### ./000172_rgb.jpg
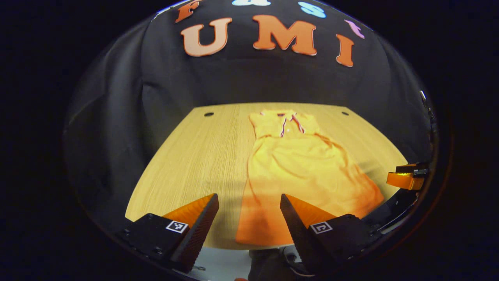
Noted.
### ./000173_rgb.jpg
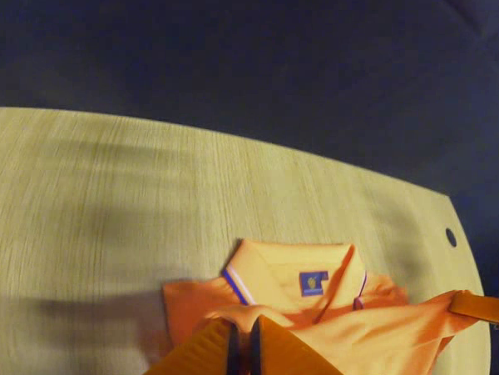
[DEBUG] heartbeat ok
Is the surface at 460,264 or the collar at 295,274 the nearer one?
the collar at 295,274
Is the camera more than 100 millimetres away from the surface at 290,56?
yes
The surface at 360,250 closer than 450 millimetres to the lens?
yes
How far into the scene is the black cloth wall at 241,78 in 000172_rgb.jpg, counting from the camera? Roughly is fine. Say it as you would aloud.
four hundred sixty-seven millimetres
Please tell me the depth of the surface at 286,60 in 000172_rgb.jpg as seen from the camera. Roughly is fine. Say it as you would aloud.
four hundred eleven millimetres
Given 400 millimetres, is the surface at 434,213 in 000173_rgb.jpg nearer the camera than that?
no
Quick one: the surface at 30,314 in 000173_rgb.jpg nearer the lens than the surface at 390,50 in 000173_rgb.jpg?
yes
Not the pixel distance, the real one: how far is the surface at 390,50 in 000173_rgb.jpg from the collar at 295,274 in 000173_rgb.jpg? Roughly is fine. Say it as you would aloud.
two hundred ninety-six millimetres
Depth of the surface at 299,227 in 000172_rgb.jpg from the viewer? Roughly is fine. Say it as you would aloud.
seventy-two millimetres
